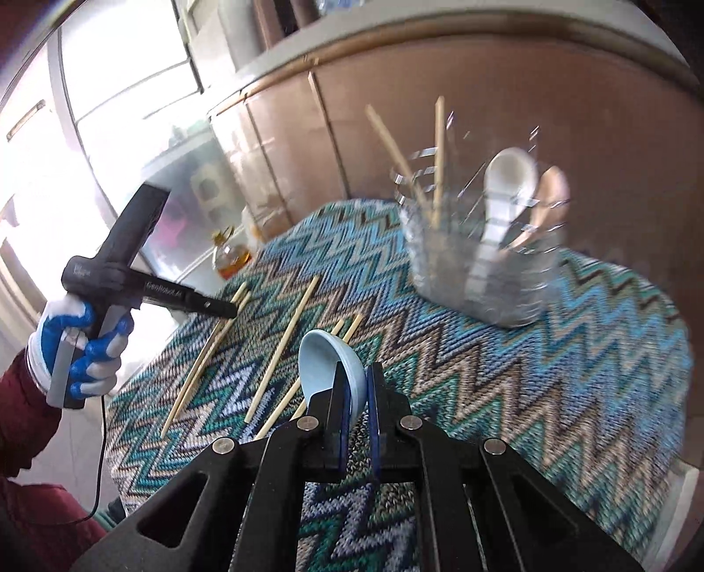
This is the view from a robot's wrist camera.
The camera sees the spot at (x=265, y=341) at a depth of 29 cm.
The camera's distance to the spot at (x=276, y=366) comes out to 26 cm.
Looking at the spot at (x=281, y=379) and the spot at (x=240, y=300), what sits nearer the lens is the spot at (x=281, y=379).
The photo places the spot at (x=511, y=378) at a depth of 19 cm.
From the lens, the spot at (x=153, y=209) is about 17 cm away.
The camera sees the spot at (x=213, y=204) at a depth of 98 cm.
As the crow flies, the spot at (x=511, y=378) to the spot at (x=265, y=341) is 25 cm.
